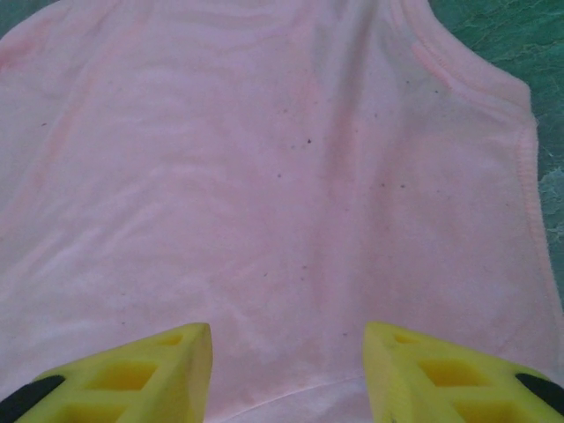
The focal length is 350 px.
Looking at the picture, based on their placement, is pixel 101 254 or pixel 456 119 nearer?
pixel 456 119

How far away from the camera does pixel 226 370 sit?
197 mm

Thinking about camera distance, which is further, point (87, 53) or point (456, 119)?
point (87, 53)

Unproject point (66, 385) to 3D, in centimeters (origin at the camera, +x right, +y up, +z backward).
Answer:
(-3.9, -3.2, -6.1)

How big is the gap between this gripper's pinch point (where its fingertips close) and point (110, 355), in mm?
43

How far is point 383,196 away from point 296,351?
0.096 m

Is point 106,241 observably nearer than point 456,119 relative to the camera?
No

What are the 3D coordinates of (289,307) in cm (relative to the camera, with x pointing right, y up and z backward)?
(0.2, -5.5, -19.3)

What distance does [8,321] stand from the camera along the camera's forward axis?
265mm

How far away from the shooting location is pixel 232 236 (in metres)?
0.217

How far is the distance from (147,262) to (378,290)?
0.153 meters

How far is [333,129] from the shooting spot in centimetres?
21.1

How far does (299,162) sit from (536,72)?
0.442ft

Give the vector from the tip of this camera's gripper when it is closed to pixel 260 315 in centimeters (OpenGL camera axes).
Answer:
(-1.5, -2.6, -10.4)

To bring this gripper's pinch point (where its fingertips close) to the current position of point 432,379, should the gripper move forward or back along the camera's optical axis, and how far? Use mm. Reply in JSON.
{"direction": "back", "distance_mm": 23}

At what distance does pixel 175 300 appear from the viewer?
0.219 m

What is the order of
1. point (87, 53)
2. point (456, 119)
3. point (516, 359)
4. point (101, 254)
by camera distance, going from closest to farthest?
point (516, 359)
point (456, 119)
point (101, 254)
point (87, 53)

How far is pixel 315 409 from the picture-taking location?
0.174 m

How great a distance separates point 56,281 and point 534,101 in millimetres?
332

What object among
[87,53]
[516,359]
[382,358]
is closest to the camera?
[382,358]

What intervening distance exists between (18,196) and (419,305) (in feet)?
1.103

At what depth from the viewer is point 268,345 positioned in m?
0.192

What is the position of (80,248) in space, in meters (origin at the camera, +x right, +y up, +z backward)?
(-0.156, -0.031, -0.259)

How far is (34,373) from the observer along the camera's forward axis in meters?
0.243

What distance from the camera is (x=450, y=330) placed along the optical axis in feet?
0.532

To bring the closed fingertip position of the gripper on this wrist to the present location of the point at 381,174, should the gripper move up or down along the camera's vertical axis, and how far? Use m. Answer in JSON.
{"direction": "up", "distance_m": 0.054}

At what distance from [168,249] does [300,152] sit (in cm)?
10.9
